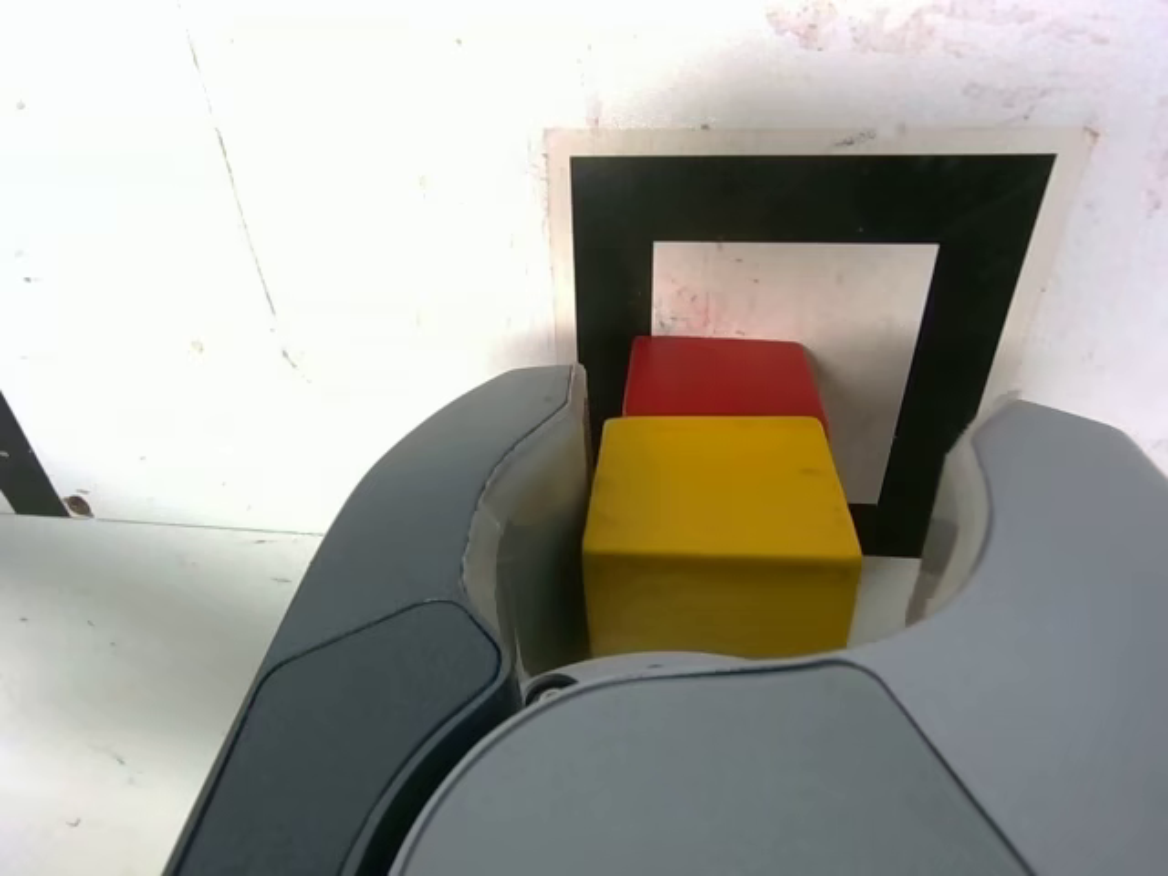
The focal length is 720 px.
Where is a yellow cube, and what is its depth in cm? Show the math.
Location: (719, 537)
Endpoints: (584, 536), (855, 536)
Size in the image = 855 - 584 = 271 px
Physical size ~ 4.0 cm
Distance = focal length * physical size / size in the image = 720 * 4.0 / 271 = 10.6 cm
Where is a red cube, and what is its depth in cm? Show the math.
Location: (679, 375)
Endpoints: (629, 372), (815, 387)
Size in the image = sqrt((815 - 629)**2 + (387 - 372)**2) = 187 px
Physical size ~ 4.0 cm
Distance = focal length * physical size / size in the image = 720 * 4.0 / 187 = 15.4 cm
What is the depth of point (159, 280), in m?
0.18
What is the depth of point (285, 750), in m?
0.06
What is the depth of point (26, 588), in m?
0.25
